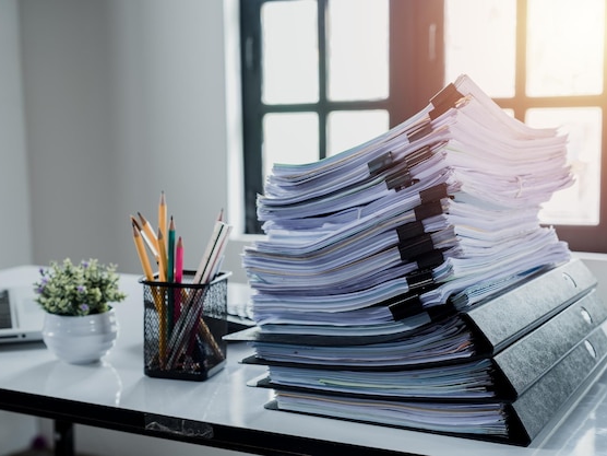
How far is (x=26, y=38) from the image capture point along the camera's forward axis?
9.02 ft

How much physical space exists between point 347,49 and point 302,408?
1.75 meters

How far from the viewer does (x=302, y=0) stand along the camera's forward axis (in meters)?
2.44

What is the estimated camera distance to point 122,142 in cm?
264

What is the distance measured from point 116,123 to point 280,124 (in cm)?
57

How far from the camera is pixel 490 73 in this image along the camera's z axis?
7.17 feet

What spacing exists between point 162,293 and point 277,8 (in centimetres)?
173

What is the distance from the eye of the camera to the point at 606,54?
77.5 inches

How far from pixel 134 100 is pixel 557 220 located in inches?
54.6

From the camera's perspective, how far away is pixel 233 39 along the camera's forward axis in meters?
2.46

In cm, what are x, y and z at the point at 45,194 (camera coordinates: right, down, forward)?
(-92, -12, 278)

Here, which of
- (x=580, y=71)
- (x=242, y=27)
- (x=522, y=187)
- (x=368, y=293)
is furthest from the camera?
(x=242, y=27)

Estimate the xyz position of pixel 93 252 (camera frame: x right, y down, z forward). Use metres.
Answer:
(-0.73, 0.08, 2.73)

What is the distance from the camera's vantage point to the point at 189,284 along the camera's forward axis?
93cm

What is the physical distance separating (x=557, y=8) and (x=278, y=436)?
167 cm

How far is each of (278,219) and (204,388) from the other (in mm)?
236

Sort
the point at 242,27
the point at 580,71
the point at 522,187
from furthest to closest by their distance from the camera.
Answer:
the point at 242,27 > the point at 580,71 > the point at 522,187

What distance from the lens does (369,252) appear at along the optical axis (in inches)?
29.9

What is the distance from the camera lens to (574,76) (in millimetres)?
2083

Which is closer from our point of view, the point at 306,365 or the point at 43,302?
the point at 306,365

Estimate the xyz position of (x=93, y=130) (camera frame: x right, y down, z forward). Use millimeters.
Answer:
(-717, -332, 2677)

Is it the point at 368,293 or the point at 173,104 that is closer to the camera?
the point at 368,293
